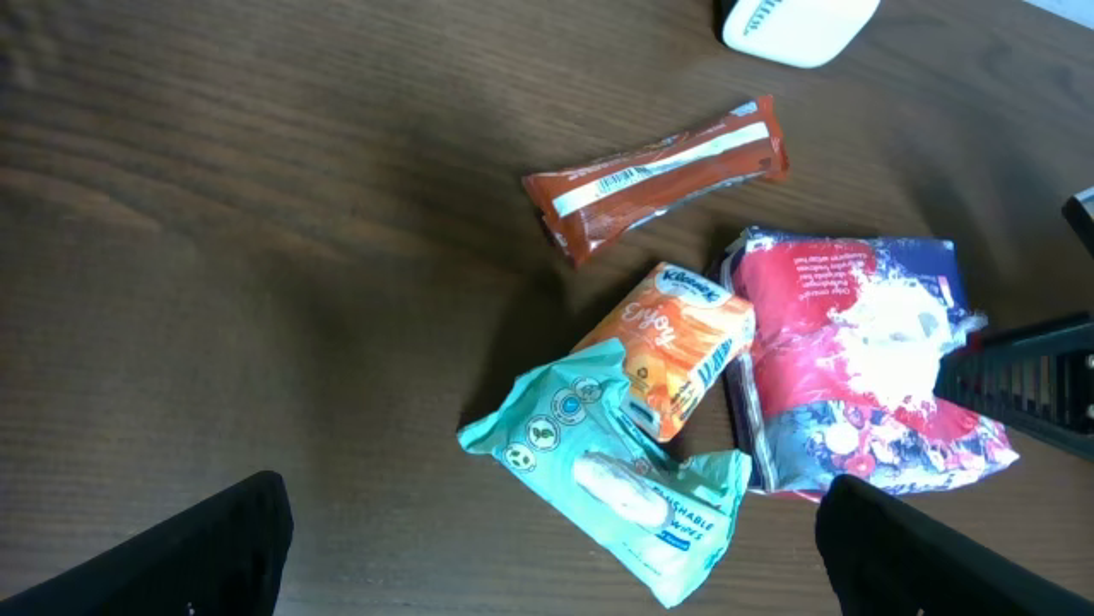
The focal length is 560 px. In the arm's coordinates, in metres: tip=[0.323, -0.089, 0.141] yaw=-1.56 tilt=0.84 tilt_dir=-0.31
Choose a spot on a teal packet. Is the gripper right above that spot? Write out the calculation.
Teal packet: at (652, 505)
Going straight down, the gripper lands at: (429, 499)
Error right in the image: about 0.078 m
Error up in the image: about -0.002 m
Image right, in the arm's axes = (cos(yaw), sin(yaw)) = (cos(-1.56), sin(-1.56)) = (0.011, -1.000)
Image up, in the arm's axes = (-sin(yaw), cos(yaw)) = (1.000, 0.011)
Move = error right * image right + error up * image up = 0.078 * (0.011, -1.000) + (-0.002) * (1.000, 0.011) = (-0.001, -0.078) m
Goal = tip + move = (0.323, -0.089) + (-0.001, -0.078) = (0.322, -0.167) m
Length of the move = sqrt((-0.001)^2 + (-0.078)^2) = 0.078 m
Lined up (within 0.02 m)? 0.078 >= 0.02, so no
